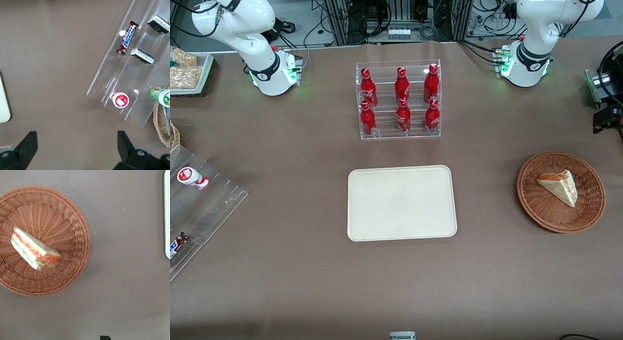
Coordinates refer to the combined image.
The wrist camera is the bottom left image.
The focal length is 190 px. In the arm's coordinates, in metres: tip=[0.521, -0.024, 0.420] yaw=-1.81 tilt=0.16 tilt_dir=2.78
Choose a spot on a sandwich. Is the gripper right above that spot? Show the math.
Sandwich: pixel (33, 249)
Going straight down, the gripper lands at: (56, 253)
Error right in the image ≈ -0.053 m
Error up in the image ≈ 0.020 m
Image right, in the arm's axes = (cos(yaw), sin(yaw)) = (cos(-1.81), sin(-1.81)) = (-0.237, -0.972)
Image up, in the arm's axes = (-sin(yaw), cos(yaw)) = (0.972, -0.237)
Move = error right × image right + error up × image up = -0.053 × (-0.237, -0.972) + 0.020 × (0.972, -0.237) = (0.032, 0.047) m
Target = tip + move = (0.521, -0.024) + (0.032, 0.047) = (0.553, 0.023) m
Length of the move = √(0.032² + 0.047²) = 0.057 m
Lined up (within 0.02 m)? 0.057 ≥ 0.02, so no
